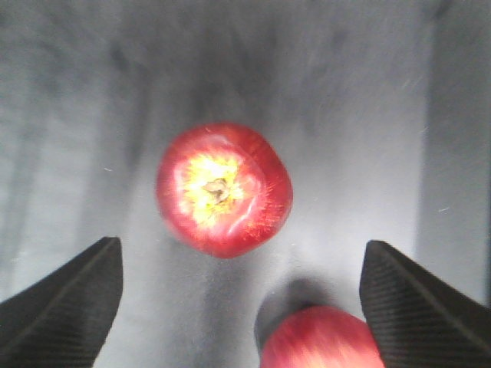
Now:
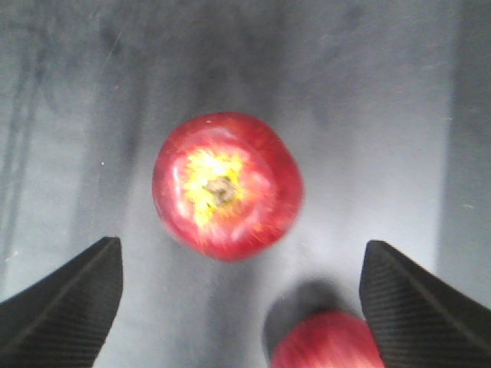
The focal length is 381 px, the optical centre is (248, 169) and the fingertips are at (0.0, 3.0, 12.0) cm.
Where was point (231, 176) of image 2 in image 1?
[228, 178]
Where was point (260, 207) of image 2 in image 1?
[253, 206]
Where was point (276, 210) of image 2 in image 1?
[268, 209]
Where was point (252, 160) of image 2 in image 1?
[247, 164]
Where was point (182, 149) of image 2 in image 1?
[184, 153]
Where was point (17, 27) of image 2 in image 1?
[31, 45]
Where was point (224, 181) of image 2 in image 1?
[221, 182]
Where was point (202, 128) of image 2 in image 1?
[202, 135]
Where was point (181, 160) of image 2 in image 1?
[183, 164]
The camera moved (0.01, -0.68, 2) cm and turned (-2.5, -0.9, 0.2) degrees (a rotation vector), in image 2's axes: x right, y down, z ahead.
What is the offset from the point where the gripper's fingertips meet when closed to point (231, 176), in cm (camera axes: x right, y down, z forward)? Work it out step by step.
In image 1: (228, 178)
Lens distortion: small
Without the rotation = (228, 178) rotated by (2.5, 0.9, -0.2) degrees = (234, 161)
Disparity in y = 161 − 176 = -15 px
Pixels from centre = 161 − 169 = -8 px
Depth = (focal length × move down − pixels from centre × move ahead) / disparity = (381 × (-0.68) − (-8) × 2) / (-15) = (-259.08 − (-16)) / (-15) = -243.08 / (-15) = 16.2 cm
Right of the camera = (x − centre x) × depth / focal length = (231 − 248) × 16.2 / 381 = -0.7 cm
Down from the camera = (y − centre y) × depth / focal length = (176 − 169) × 16.2 / 381 = 0.3 cm
From the fingertips = (right, down, depth) − fingertips = (-0.7, 0.3, 16.2) − (0.0, 3.0, 12.0) = (-0.7, -2.7, 4.2) cm
Would closing now pinch that exact spot? no
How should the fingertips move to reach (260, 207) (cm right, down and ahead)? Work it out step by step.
In image 1: (253, 206)
Lens distortion: small
Without the rotation = (253, 206) rotated by (2.5, 0.9, -0.2) degrees = (259, 189)
Disparity in y = 189 − 207 = -18 px
Pixels from centre = 189 − 169 = 20 px
Depth = (focal length × move down − pixels from centre × move ahead) / disparity = (381 × (-0.68) − 20 × 2) / (-18) = (-259.08 − 40) / (-18) = -299.08 / (-18) = 16.6 cm
Right of the camera = (x − centre x) × depth / focal length = (260 − 248) × 16.6 / 381 = 0.5 cm
Down from the camera = (y − centre y) × depth / focal length = (207 − 169) × 16.6 / 381 = 1.7 cm
From the fingertips = (right, down, depth) − fingertips = (0.5, 1.7, 16.6) − (0.0, 3.0, 12.0) = (0.5, -1.3, 4.6) cm
Would closing now pinch that exact spot? no
